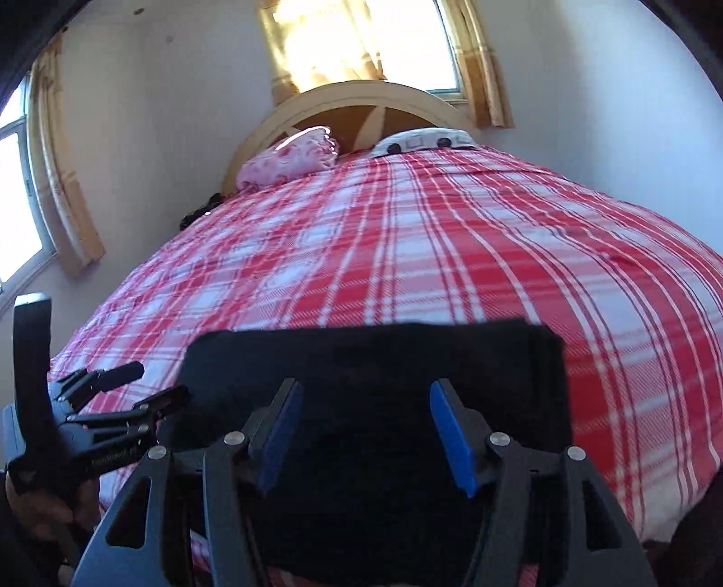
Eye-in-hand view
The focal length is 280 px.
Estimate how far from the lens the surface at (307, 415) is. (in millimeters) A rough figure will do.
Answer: 141 mm from the camera.
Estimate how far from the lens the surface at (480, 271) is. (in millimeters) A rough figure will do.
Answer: 240 mm from the camera.
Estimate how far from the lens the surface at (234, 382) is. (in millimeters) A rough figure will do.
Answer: 173 mm from the camera.
